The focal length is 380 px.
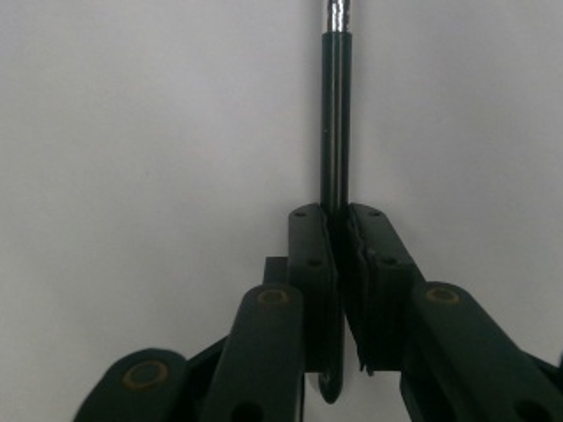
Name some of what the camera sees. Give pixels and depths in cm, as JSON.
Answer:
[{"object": "dark handle", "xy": [333, 132], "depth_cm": 9.8}]

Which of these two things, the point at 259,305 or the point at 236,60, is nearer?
the point at 259,305

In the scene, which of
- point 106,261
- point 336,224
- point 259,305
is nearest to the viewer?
point 259,305

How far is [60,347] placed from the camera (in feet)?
0.401

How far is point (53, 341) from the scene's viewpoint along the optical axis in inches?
4.80

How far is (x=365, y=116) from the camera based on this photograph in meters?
0.106

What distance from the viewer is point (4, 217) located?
11.6cm

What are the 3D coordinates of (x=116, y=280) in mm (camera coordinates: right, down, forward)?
(-49, 21, 118)

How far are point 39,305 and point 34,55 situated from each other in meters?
0.073

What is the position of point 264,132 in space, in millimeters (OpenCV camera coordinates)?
(-5, -22, 108)

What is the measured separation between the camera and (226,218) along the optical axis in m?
0.113

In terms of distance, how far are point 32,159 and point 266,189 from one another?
0.068m

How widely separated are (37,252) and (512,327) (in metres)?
0.146

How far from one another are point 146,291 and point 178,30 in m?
0.076

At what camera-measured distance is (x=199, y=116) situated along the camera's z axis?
0.109 m

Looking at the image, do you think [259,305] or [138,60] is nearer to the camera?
[259,305]

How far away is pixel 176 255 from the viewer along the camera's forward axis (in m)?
0.116

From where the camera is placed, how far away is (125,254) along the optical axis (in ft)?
0.381
